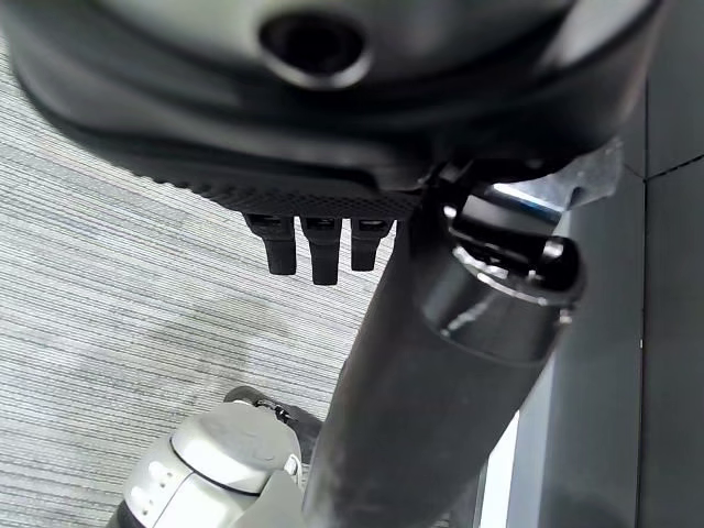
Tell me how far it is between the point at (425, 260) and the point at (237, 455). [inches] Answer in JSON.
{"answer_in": 9.3}
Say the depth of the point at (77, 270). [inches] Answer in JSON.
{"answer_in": 18.8}
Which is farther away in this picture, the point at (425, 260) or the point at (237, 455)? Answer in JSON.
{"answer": "point at (237, 455)"}
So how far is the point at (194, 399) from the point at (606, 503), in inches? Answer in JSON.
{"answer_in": 27.3}
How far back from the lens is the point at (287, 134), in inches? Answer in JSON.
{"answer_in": 2.0}
